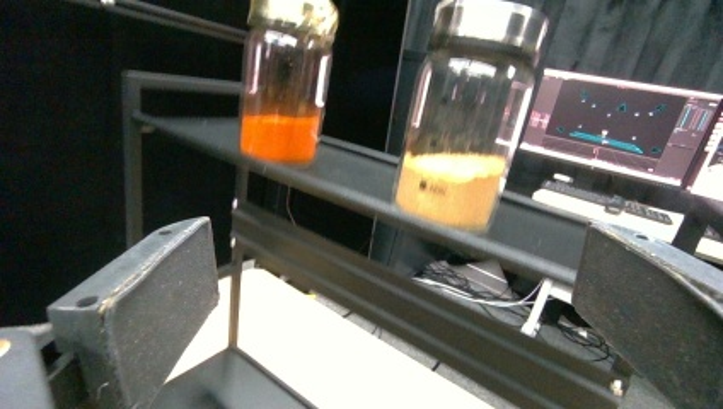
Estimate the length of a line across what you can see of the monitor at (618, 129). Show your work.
Actual size ≈ 39.6 cm
Edges: (610, 171), (629, 83)
Size in pixels = √((629 - 610)² + (171 - 83)²) = 90 px
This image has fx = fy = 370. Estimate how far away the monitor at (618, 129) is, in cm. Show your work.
Distance from the camera = focal length × actual size / size in pixels = 370 × 39.6 / 90 = 162.8 cm
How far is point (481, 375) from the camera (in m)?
0.25
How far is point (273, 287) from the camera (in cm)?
54.3
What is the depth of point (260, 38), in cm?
22.6
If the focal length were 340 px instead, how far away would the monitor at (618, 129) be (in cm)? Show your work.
Distance from the camera = focal length × actual size / size in pixels = 340 × 39.6 / 90 = 149.6 cm
